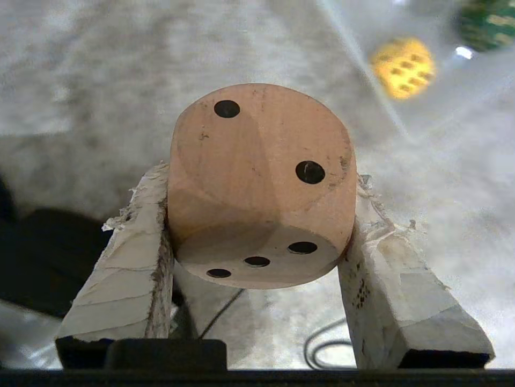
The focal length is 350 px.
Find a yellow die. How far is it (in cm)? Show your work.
Location: (403, 67)
Edges: (380, 81), (430, 54)
Size in the image = sqrt((430 - 380)^2 + (81 - 54)^2) = 57 px
Actual size ≈ 5.7 cm
Distance from the camera = focal length * actual size / size in the image = 350 * 5.7 / 57 = 35.0 cm
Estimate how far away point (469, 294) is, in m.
0.633
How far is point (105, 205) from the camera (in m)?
0.500
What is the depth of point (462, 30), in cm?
37.8
